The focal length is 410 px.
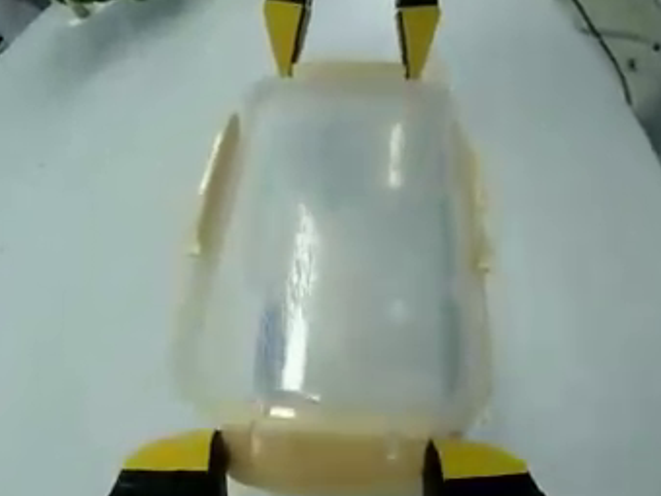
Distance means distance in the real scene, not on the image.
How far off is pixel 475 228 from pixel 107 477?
27.2 centimetres

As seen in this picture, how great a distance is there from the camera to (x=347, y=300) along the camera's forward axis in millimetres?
211

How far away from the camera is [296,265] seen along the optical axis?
223mm

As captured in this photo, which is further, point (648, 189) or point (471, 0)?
point (471, 0)

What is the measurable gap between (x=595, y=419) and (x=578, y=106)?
0.26m

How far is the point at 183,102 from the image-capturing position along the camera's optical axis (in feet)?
1.25

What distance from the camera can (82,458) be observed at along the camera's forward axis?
206 millimetres

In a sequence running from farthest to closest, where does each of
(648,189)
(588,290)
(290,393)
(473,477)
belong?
(648,189) → (588,290) → (290,393) → (473,477)

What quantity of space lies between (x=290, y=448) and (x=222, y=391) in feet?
0.30

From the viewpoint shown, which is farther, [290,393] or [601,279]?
[601,279]

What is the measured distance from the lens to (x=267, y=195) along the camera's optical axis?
0.792ft

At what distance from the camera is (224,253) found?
23.1 cm

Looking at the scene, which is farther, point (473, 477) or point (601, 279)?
point (601, 279)

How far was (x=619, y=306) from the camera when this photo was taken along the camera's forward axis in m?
0.21

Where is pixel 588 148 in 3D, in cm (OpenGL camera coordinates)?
(20.3, 7.7, -27.2)

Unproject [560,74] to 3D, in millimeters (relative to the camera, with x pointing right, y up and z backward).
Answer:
(219, 162, -321)

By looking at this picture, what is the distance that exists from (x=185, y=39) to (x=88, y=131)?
0.18 metres

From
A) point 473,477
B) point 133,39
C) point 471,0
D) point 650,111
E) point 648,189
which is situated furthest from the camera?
point 133,39

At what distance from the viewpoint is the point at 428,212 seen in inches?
9.29

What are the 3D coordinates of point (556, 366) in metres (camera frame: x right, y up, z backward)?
(0.126, -0.066, -0.198)

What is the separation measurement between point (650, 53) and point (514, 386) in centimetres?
228.3

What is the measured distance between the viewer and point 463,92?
0.32m

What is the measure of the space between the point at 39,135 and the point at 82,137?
0.10 meters
